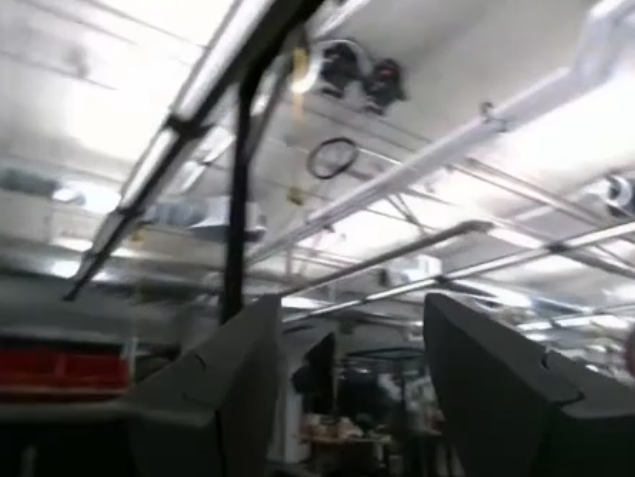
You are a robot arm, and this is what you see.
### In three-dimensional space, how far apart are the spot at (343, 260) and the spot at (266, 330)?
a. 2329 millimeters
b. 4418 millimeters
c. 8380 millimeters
b

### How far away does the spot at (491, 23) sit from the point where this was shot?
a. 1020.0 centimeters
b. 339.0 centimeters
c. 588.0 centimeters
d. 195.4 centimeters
d

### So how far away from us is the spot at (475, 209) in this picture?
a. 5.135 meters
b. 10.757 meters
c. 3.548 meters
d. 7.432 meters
c

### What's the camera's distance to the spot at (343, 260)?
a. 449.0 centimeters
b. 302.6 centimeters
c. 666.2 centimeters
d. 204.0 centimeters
a

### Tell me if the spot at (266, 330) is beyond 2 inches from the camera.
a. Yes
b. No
a

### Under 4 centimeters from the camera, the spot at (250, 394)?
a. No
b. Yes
a

